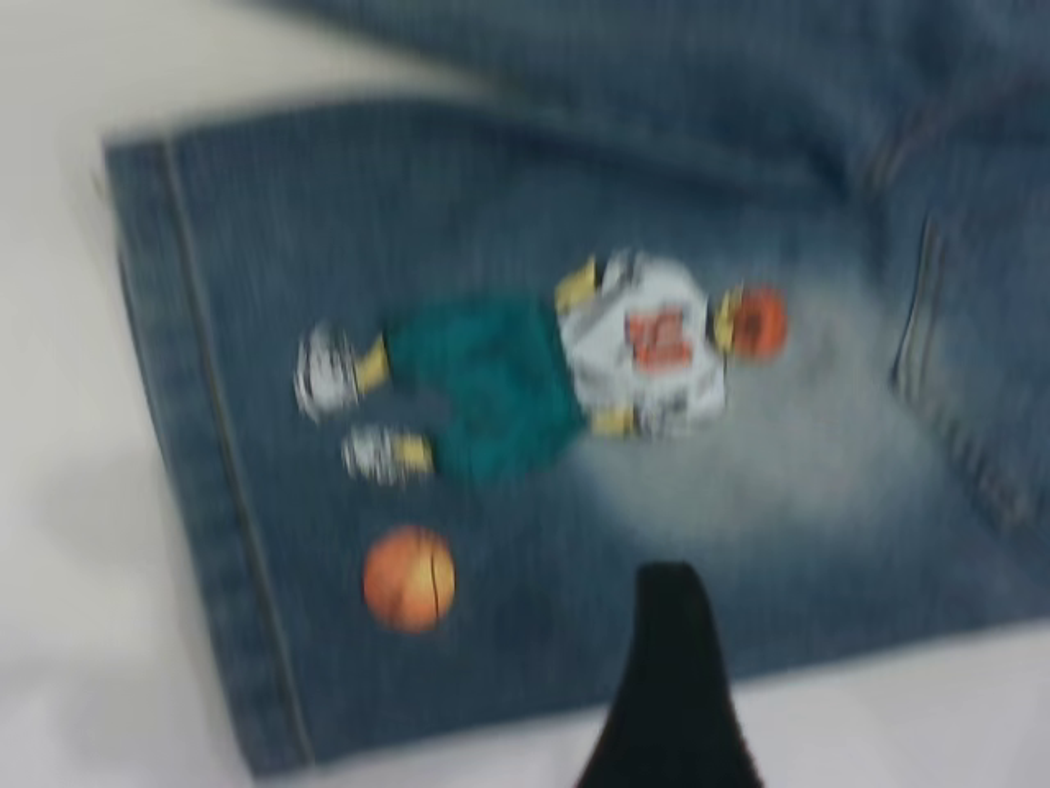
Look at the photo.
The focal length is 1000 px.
How wide does the basketball measure, in cm? Leave out the unit.
Answer:
2.3
